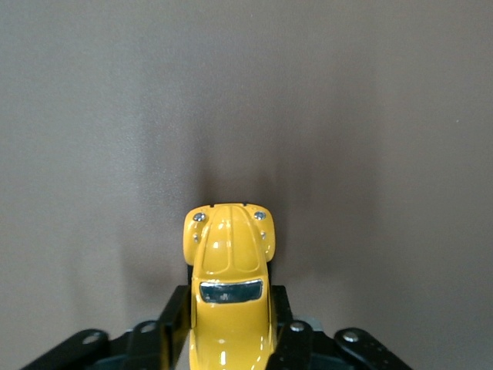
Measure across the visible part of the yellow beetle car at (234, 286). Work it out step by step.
Actual span: about 3.6 cm
Endpoints: (191, 287), (269, 286)
Span in pixels = sqrt((269 - 191)^2 + (287 - 286)^2) = 78 px
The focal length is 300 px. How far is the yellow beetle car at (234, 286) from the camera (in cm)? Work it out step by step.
Depth = focal length * actual span / span in pixels = 300 * 3.6 / 78 = 13.8 cm
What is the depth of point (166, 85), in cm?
14.8
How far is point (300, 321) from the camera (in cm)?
11.9
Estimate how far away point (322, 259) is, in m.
0.168
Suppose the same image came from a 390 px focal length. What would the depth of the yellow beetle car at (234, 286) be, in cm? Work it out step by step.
Depth = focal length * actual span / span in pixels = 390 * 3.6 / 78 = 18.0 cm
